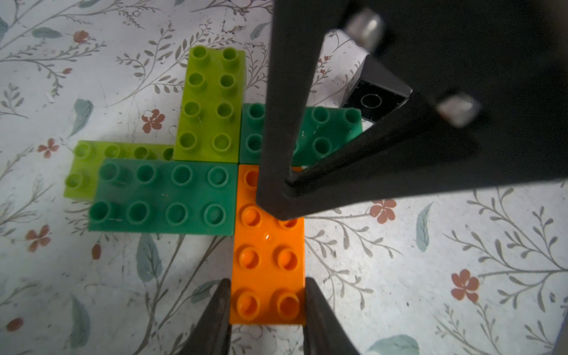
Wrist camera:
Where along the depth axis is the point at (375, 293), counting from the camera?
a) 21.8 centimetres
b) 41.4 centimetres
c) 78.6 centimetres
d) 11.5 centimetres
d)
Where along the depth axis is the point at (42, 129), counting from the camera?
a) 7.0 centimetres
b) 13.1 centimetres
b)
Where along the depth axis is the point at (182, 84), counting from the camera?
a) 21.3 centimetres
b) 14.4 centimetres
b)
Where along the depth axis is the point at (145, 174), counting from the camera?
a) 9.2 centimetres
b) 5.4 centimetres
a)
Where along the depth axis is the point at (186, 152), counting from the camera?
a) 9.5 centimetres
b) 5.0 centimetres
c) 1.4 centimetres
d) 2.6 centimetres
a)
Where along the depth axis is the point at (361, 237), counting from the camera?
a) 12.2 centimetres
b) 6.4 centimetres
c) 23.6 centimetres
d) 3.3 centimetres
a)
